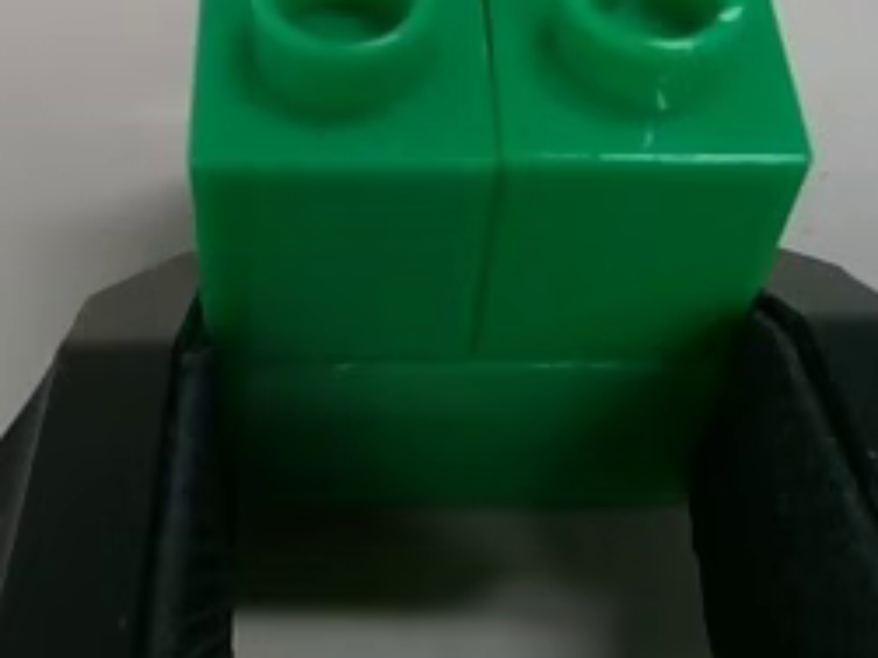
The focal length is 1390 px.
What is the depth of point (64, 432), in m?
0.077
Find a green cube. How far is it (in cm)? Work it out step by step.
Position in the image: (498, 124)
Edge pixels: (189, 130), (802, 122)
Size in the image = √((802 − 189)² + (130 − 122)²) = 613 px
True size ≈ 3.3 cm
Distance from the camera = focal length × true size / size in the image = 1390 × 3.3 / 613 = 7.5 cm
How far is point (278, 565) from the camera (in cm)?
8.8
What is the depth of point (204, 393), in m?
0.083
